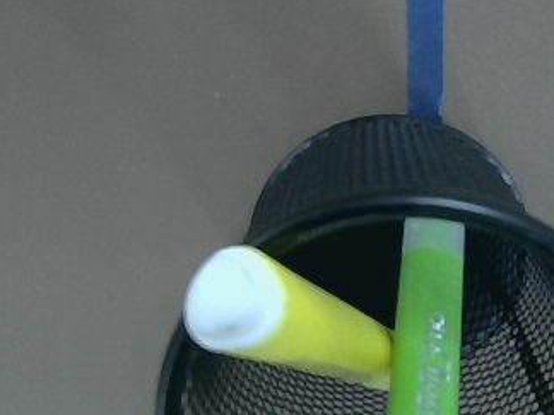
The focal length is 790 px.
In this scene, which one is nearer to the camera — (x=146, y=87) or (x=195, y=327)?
(x=195, y=327)

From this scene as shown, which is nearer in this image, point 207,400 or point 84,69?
point 207,400

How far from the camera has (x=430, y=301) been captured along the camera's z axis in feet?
0.504

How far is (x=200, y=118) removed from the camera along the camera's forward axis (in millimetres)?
225

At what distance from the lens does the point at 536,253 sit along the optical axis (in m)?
0.132

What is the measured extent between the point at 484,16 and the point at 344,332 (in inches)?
4.40

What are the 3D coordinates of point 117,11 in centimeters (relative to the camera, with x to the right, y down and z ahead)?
(-4.3, -5.3, 21.9)

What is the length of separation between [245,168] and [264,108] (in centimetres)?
1.8

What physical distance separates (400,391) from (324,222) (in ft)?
0.118

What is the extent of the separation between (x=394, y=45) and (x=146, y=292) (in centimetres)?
10.4

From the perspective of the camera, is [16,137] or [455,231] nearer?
[455,231]

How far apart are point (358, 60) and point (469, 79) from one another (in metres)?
0.031

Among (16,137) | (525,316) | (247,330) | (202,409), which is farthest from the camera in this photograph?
(16,137)

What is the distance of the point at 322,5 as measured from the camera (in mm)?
213

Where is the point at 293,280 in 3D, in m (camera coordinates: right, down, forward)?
(0.003, 0.011, 0.123)

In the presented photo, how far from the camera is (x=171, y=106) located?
8.86 inches

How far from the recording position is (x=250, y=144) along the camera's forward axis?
0.741 ft

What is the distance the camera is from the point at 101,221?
9.33 inches

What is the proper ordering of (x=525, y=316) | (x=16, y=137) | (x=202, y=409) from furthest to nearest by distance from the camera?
(x=16, y=137) → (x=525, y=316) → (x=202, y=409)

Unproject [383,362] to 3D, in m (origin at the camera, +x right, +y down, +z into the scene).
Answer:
(0.021, 0.031, 0.154)

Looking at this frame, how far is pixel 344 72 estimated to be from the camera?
21.7 cm

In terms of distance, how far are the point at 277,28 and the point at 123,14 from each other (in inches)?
1.65

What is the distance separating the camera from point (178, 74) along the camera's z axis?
0.222m
